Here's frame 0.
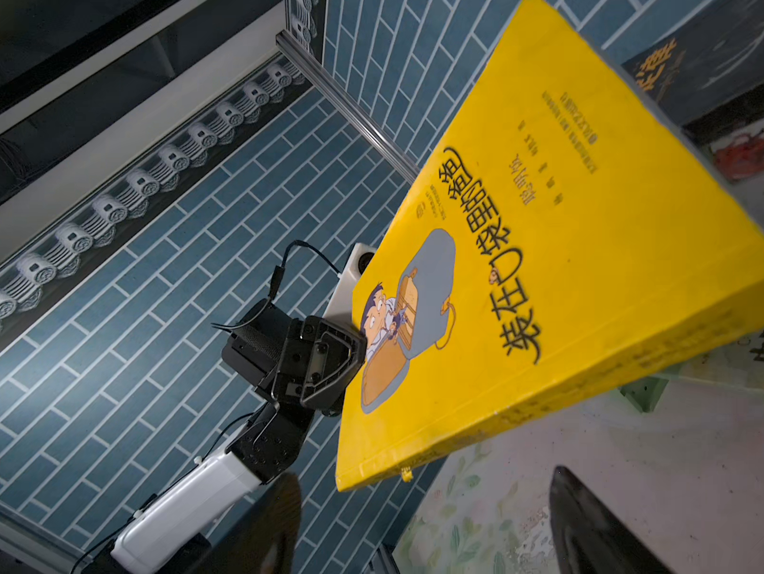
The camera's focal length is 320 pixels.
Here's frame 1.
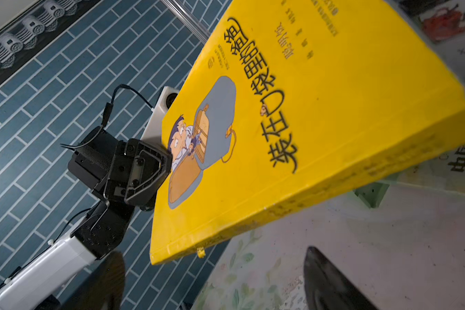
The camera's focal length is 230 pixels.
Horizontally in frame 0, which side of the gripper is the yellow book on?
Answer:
right
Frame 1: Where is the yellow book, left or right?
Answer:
right
